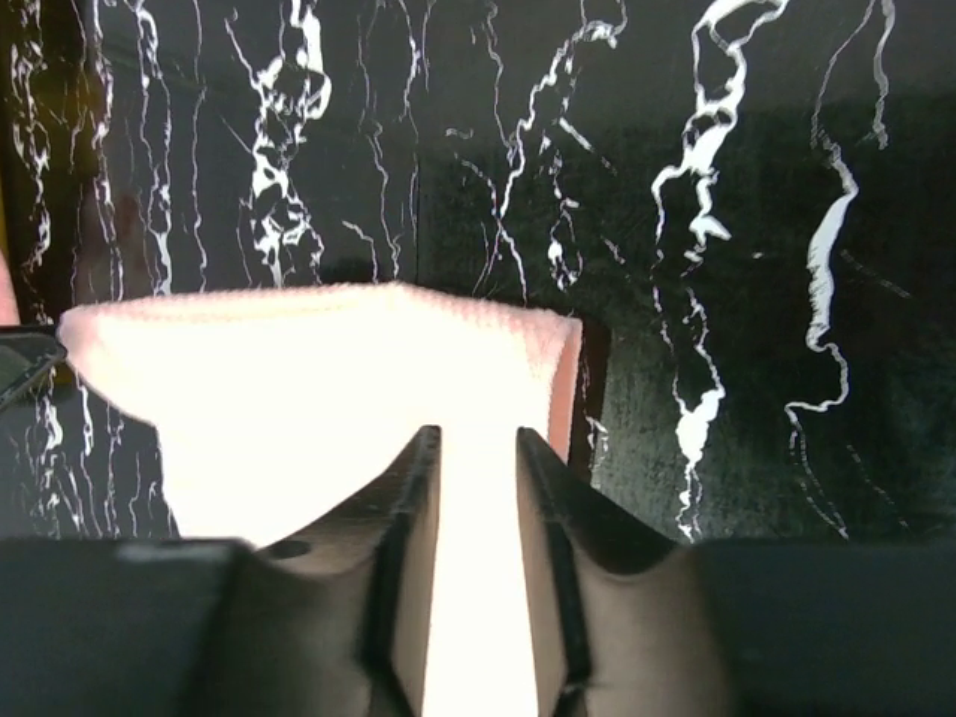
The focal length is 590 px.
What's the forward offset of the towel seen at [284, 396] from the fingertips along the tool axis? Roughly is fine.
9 centimeters
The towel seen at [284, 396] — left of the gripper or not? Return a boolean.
true
